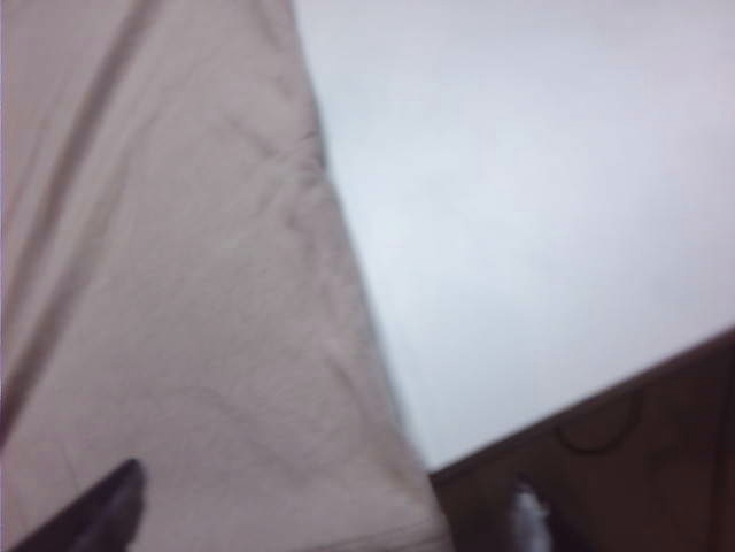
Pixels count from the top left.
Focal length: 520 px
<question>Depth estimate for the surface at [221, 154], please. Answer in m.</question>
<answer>0.265 meters</answer>
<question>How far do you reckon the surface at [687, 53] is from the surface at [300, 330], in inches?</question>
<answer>6.3 inches</answer>
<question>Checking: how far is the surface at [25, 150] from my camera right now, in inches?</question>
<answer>15.2 inches</answer>
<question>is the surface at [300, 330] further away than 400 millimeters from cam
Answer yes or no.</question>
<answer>no</answer>
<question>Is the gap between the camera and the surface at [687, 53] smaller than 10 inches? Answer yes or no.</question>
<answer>yes</answer>
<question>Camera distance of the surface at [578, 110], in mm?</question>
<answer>173 millimeters</answer>
